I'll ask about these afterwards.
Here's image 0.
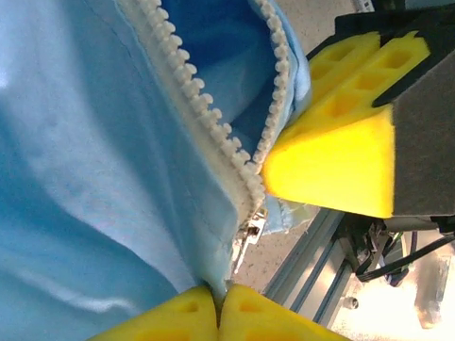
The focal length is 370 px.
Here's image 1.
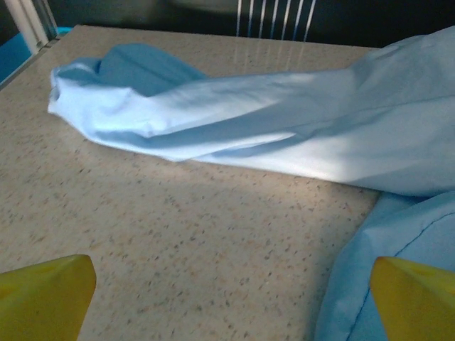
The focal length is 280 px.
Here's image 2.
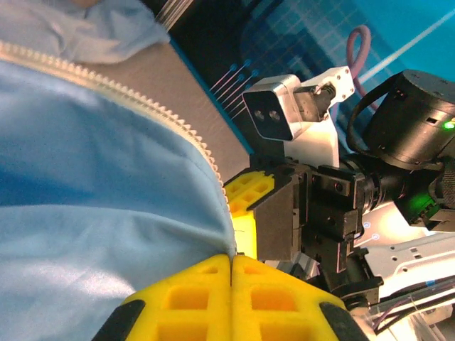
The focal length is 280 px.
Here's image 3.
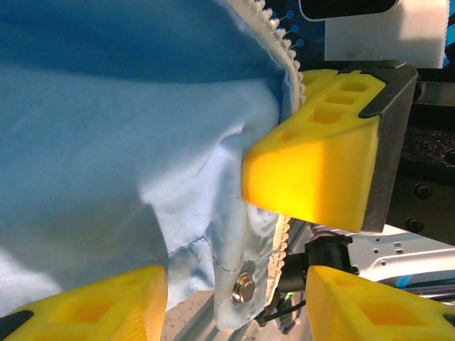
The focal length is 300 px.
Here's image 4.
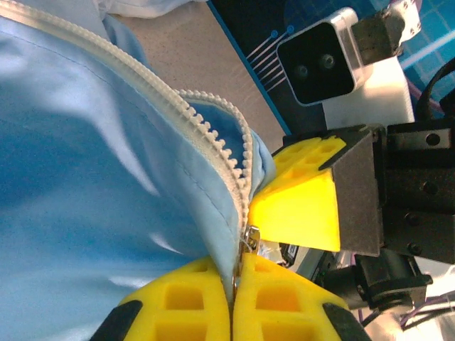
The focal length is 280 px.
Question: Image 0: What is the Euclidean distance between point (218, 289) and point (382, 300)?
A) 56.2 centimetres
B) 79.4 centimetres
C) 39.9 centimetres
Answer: C

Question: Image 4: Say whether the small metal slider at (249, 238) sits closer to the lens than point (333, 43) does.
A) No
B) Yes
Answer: B

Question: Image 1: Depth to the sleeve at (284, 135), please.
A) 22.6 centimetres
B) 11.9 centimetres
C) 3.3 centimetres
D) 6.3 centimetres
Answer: A

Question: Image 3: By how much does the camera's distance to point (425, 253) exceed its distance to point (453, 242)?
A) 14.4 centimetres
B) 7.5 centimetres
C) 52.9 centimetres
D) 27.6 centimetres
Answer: D

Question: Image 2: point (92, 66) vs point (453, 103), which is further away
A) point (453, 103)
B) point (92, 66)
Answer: B

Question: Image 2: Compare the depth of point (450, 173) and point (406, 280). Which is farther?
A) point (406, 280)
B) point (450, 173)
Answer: A

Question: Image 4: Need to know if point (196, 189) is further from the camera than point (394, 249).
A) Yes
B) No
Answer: B

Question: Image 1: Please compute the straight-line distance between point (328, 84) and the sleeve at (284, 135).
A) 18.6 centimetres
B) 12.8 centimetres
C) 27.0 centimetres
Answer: B

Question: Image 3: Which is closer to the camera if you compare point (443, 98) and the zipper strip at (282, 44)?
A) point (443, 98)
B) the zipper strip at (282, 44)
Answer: B

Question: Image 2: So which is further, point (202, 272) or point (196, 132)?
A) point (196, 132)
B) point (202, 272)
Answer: A

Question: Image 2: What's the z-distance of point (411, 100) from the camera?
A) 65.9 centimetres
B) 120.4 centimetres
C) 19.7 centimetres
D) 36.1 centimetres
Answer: C

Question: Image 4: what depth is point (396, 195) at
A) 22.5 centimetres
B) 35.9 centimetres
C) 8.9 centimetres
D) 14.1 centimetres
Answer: D

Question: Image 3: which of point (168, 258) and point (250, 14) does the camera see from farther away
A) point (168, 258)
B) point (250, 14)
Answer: A

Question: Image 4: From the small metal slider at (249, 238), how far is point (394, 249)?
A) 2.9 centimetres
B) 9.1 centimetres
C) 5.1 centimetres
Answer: B

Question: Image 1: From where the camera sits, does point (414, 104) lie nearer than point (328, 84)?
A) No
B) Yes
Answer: B

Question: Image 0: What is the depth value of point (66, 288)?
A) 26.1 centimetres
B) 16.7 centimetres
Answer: B

